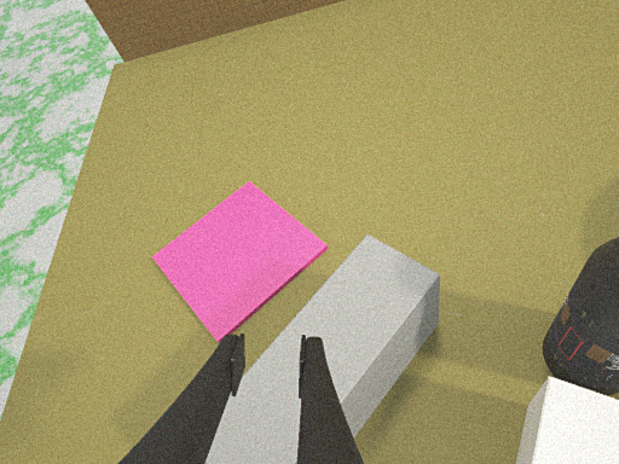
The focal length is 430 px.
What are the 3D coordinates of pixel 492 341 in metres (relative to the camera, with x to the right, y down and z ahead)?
(0.108, 0.064, 0.253)

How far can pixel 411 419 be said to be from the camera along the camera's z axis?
0.239 meters

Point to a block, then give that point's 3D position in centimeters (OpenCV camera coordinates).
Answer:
(359, 346), at (2.4, 5.4, 20.5)

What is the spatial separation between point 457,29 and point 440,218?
23.7 cm

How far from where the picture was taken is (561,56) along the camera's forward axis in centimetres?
37.9

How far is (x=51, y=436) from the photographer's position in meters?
0.281

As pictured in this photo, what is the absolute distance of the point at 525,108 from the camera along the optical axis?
1.158ft

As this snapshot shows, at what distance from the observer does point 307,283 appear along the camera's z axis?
304 mm

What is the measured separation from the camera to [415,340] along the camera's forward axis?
241mm

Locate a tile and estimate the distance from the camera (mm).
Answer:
(238, 259), 324 mm

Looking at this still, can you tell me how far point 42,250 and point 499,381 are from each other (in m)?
1.437

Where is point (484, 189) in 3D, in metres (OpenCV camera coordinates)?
(0.129, -0.032, 0.316)

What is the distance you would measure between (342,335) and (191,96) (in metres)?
0.363

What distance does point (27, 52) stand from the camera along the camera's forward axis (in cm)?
221.8

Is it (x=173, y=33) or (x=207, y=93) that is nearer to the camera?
(x=207, y=93)

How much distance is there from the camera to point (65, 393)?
0.298m

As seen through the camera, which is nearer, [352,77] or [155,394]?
[155,394]

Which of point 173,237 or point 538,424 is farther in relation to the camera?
point 173,237

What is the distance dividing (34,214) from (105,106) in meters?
1.169
